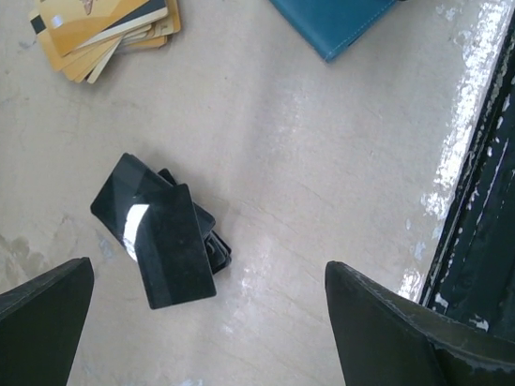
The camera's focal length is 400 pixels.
**Question:** How much further along its pointing direction must the tool tip go to reach the level of the gold cards at (106, 14)? Don't guess: give not visible if it isn't shown.
**Answer:** Approx. 22.9 cm.

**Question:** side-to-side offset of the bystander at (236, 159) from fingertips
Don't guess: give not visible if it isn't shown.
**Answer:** not visible

**Question:** How far the fingers are from the black cards at (167, 233)? Don't guess: give not visible if it isn't shown.
**Answer:** Approx. 15.3 cm.

